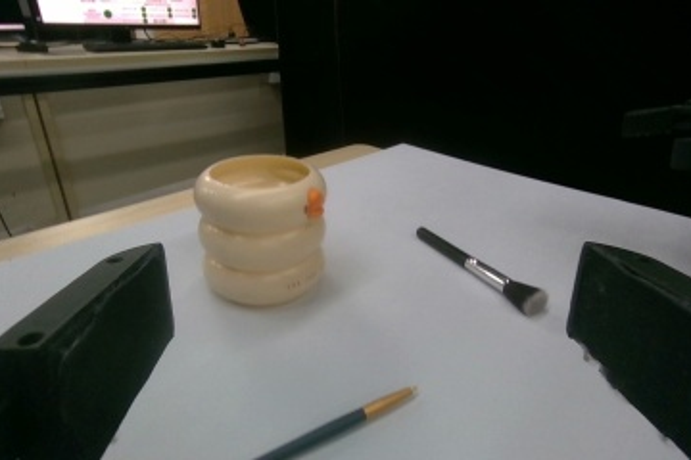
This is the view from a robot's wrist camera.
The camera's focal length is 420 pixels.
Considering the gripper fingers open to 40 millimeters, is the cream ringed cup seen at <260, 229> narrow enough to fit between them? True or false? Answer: false
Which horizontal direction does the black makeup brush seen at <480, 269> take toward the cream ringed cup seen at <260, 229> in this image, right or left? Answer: left
